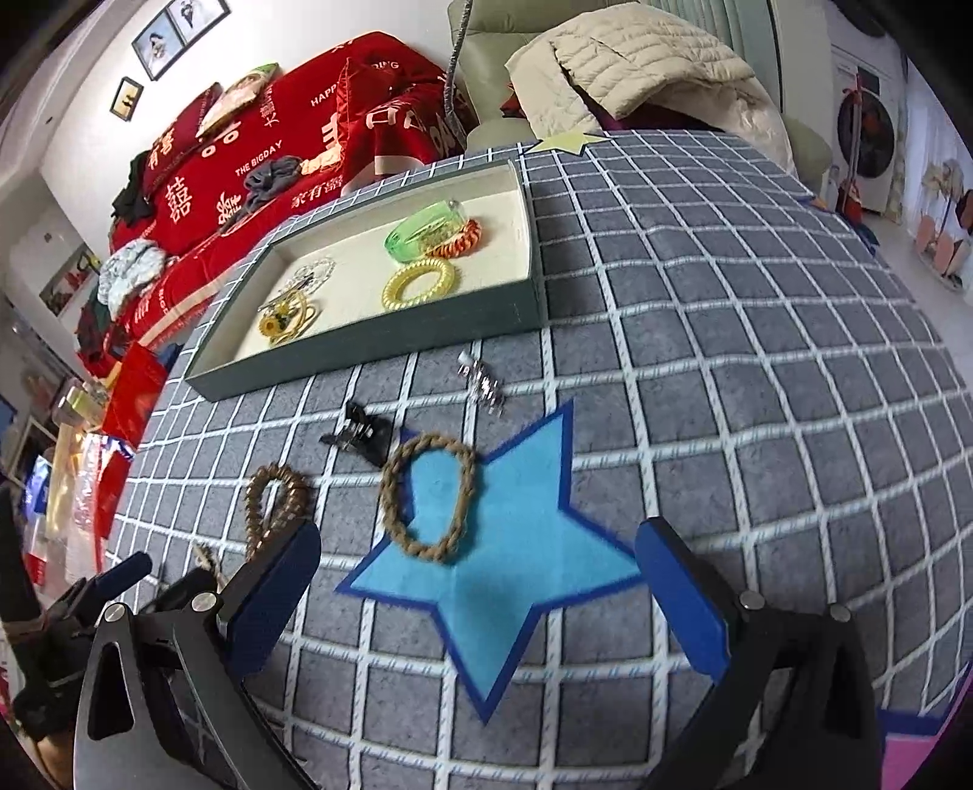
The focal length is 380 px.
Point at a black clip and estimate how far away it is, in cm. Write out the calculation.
Pixel: (366, 434)
Edges: (352, 452), (368, 415)
Size in the image = √((368 − 352)² + (452 − 415)²) = 40 px
Physical size ≈ 2.0 cm
Depth = focal length × physical size / size in the image = 380 × 2.0 / 40 = 19.0 cm
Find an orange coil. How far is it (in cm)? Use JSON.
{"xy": [467, 239], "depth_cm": 25.9}
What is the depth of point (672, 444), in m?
0.145
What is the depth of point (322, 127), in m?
1.142
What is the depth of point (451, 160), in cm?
42.0
